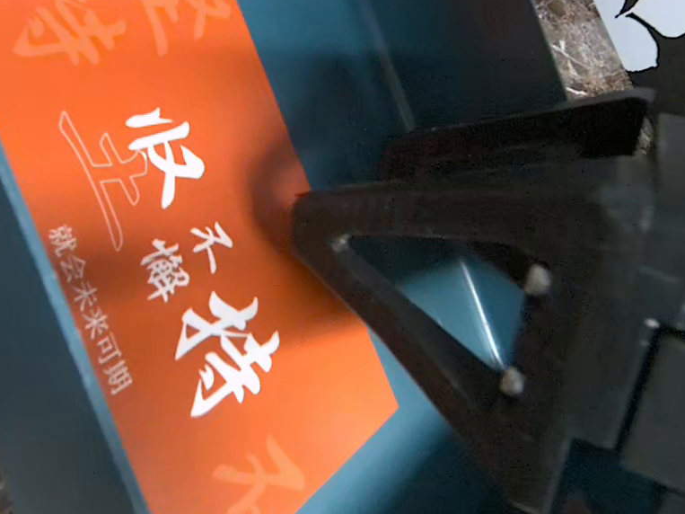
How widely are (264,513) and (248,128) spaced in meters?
0.100

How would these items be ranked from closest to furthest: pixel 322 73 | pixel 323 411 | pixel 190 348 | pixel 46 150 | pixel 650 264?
pixel 650 264 → pixel 46 150 → pixel 190 348 → pixel 323 411 → pixel 322 73

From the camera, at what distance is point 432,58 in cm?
22.5

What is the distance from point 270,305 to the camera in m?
0.173

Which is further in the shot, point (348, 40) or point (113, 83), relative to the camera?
point (348, 40)

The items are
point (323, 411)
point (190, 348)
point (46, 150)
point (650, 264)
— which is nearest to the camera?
point (650, 264)

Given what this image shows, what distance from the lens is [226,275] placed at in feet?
0.535

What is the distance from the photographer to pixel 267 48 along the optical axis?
0.618ft

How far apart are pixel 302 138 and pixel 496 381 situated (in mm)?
96

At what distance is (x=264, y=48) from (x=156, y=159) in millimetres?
58

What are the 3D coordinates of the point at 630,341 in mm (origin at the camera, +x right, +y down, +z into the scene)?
(48, 13, 113)

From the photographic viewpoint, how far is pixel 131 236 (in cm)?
14.4

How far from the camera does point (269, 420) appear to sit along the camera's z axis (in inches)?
6.57

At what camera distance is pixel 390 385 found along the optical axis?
20.5 cm

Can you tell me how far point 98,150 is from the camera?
141 mm

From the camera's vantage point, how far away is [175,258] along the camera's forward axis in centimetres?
15.2

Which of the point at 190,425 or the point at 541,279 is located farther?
the point at 190,425

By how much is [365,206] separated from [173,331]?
0.056 meters

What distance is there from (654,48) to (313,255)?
69.2 cm

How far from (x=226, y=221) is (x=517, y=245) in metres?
0.080

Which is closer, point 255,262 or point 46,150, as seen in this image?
point 46,150

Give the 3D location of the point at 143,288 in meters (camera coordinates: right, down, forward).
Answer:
(-0.049, 0.007, 0.144)

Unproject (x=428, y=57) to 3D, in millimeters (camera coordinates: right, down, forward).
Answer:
(31, -70, 226)
